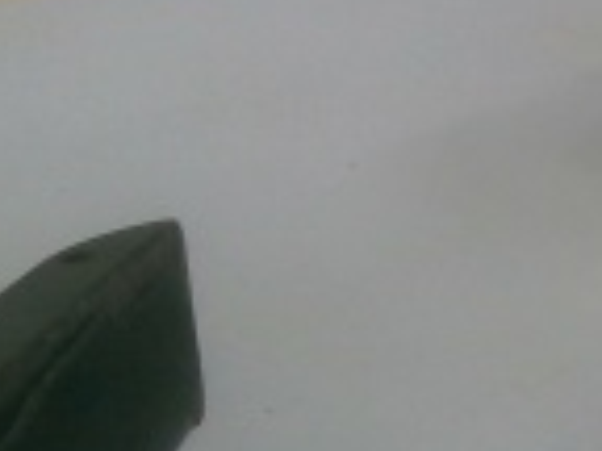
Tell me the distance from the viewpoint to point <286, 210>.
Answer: 282 mm
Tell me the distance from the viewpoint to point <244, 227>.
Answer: 275 mm
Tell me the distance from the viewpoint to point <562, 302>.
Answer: 239 mm
